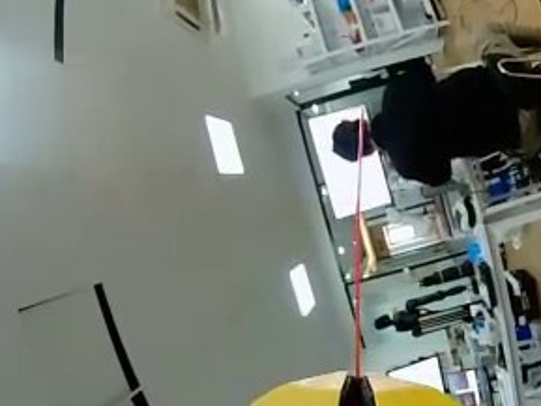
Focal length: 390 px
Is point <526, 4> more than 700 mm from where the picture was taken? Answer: yep
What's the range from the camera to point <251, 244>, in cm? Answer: 393.9 cm
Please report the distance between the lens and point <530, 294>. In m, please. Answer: 3.255 m
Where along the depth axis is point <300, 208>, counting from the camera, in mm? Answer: 5829 mm
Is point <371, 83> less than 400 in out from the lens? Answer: yep
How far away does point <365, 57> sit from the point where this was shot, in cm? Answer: 447.7 cm
